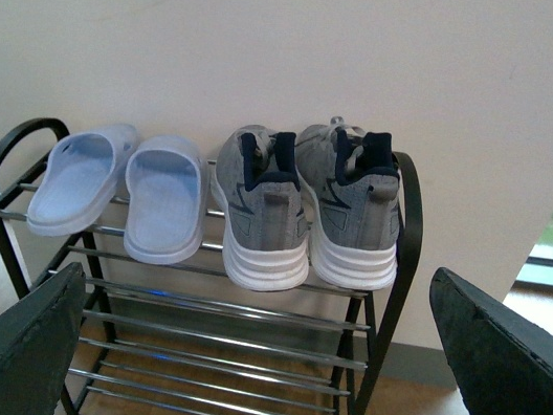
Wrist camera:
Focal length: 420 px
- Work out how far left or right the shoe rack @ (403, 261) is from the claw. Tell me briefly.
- Looks like 14.1 centimetres right.
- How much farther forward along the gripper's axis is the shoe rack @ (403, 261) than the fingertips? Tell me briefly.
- Looks like 19.3 centimetres.
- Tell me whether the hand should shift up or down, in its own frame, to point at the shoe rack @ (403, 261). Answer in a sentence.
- Shift down.
